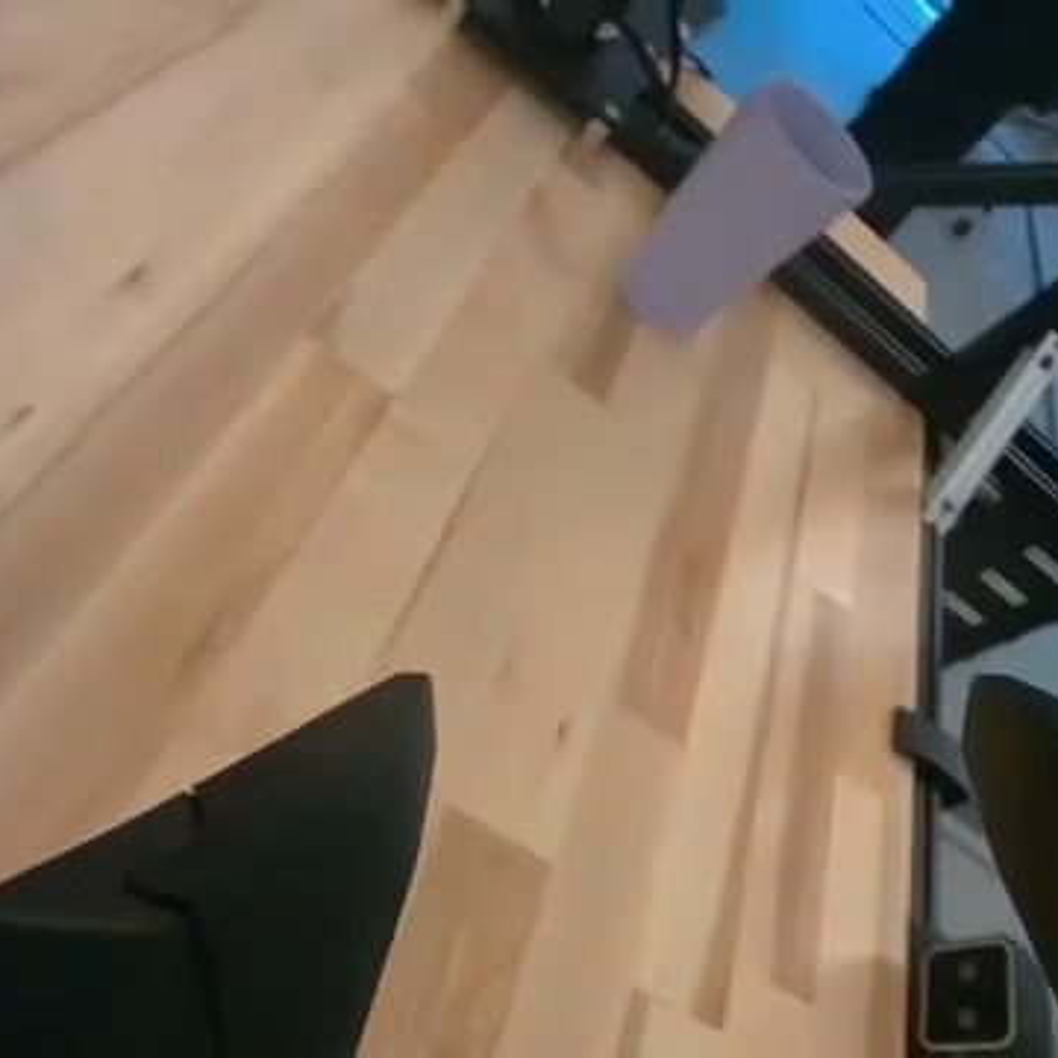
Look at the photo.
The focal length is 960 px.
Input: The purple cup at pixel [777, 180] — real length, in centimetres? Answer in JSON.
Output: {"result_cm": 14.4}
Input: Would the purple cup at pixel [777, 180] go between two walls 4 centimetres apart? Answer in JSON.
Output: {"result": false}
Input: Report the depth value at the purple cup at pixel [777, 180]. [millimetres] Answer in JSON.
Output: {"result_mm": 463}
